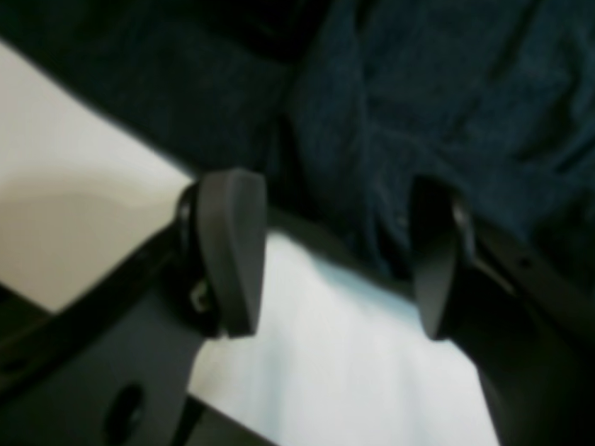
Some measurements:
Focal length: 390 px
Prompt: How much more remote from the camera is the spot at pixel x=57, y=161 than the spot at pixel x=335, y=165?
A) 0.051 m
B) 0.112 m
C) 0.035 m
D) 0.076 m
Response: C) 0.035 m

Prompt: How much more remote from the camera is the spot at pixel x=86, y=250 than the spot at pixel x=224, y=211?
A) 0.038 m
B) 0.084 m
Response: B) 0.084 m

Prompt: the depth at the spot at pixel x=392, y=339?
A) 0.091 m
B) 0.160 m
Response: B) 0.160 m

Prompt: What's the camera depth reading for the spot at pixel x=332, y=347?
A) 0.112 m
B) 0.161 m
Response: B) 0.161 m

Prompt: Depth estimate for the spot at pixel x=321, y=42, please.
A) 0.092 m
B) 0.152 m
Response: B) 0.152 m

